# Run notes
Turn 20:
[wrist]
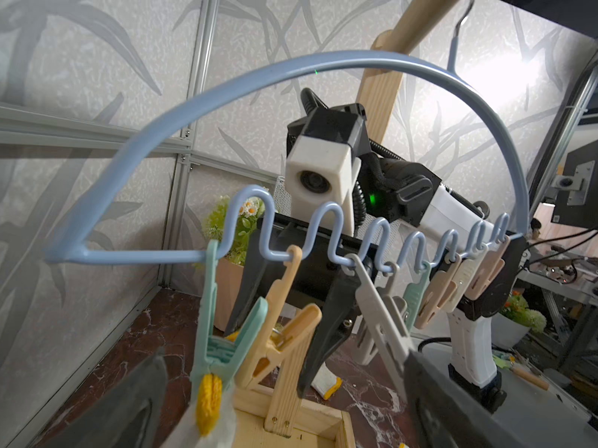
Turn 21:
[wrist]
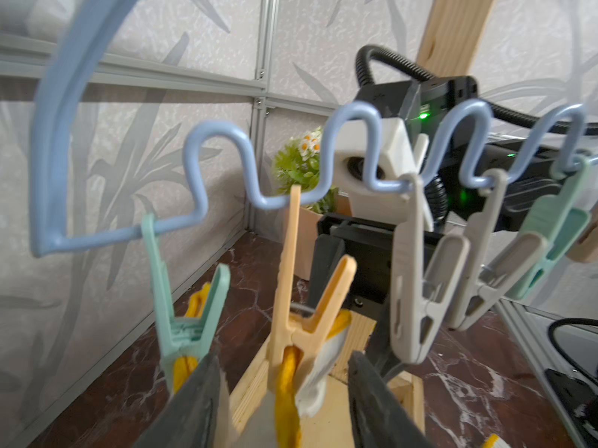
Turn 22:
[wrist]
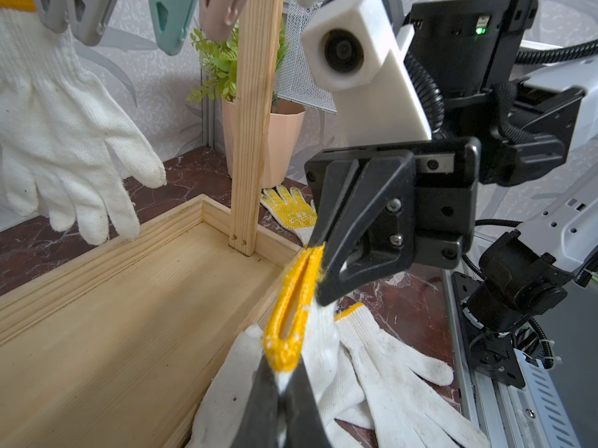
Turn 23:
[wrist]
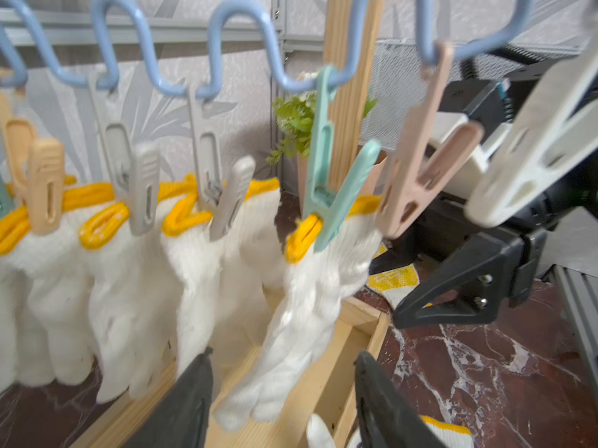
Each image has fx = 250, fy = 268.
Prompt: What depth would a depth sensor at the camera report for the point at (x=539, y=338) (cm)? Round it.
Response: 45 centimeters

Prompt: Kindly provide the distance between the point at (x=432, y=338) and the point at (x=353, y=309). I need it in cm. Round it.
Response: 14 centimeters

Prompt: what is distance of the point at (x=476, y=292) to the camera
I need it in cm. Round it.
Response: 18 centimeters

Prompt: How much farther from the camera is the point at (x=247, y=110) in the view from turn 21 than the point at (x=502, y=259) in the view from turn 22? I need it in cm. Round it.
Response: 29 centimeters

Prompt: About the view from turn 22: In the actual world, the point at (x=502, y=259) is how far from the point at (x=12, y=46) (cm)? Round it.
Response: 56 centimeters

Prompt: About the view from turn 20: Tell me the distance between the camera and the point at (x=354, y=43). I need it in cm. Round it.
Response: 68 centimeters

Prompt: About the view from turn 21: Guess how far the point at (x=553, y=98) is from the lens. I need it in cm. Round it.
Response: 55 centimeters

